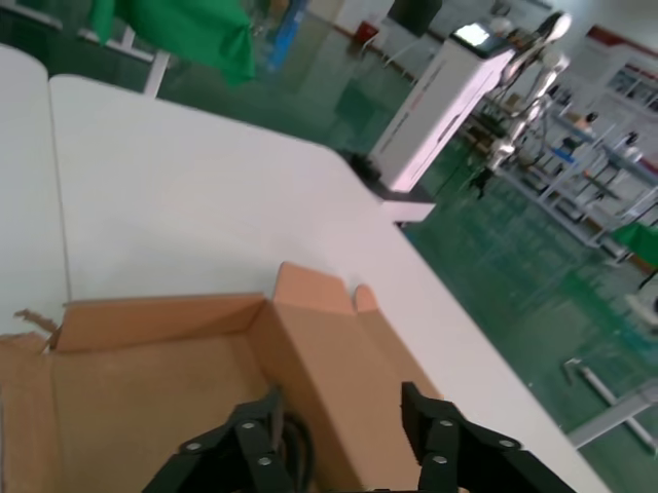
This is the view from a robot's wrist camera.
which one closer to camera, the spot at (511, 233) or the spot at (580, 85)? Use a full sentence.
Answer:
The spot at (511, 233) and the spot at (580, 85) differ in depth, and the closer of them is the spot at (511, 233).
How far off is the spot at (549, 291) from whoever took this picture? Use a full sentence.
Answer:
Looking through the camera, the spot at (549, 291) is about 2.87 meters away.
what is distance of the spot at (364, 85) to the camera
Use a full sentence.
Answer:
From the viewpoint of this photo, the spot at (364, 85) is 4.31 meters away.
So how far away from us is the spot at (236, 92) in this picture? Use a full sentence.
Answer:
From where the picture was taken, the spot at (236, 92) is about 2.75 meters away.
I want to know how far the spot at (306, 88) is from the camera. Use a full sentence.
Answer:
Along the camera's viewing axis, the spot at (306, 88) is 3.57 meters out.
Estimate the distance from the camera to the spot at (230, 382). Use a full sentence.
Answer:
Along the camera's viewing axis, the spot at (230, 382) is 0.36 meters out.
